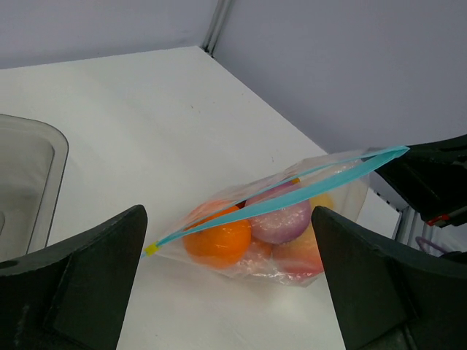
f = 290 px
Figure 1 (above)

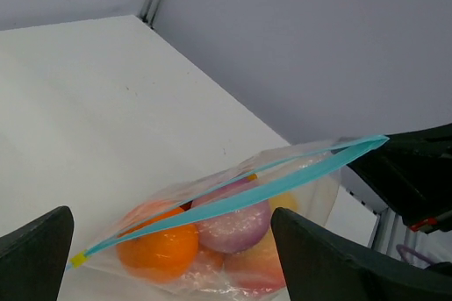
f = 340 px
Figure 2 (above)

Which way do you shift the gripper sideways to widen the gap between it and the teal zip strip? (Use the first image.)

left

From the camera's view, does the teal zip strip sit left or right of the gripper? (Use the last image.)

right

